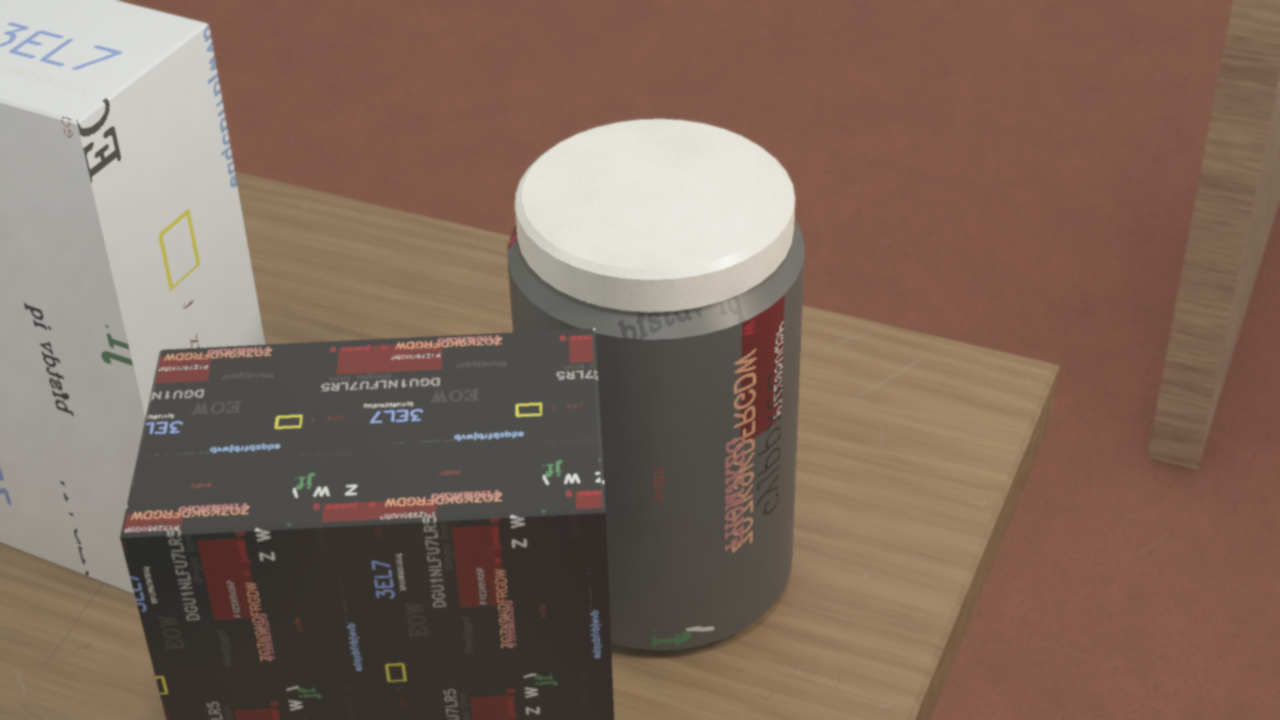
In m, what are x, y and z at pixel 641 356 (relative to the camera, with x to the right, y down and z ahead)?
(0.000, -0.001, 0.555)

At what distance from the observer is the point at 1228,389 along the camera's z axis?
1701 mm

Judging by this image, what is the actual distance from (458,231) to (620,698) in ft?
0.862

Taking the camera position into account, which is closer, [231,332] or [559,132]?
[231,332]

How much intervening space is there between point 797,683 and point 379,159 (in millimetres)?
1446

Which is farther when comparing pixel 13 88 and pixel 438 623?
pixel 13 88

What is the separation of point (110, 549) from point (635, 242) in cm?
22.0

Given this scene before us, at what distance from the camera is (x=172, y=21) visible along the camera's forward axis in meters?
0.575

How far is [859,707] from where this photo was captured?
2.026 ft

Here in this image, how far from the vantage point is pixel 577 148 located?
59.0 cm

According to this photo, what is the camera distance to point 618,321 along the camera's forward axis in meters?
0.553

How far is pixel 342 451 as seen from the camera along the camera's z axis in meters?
0.448

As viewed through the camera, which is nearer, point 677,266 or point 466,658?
point 466,658

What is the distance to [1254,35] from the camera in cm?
137.5

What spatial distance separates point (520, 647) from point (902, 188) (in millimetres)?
1534

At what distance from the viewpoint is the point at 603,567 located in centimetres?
44.3

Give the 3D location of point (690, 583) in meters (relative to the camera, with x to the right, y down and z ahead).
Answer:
(0.016, 0.069, 0.612)
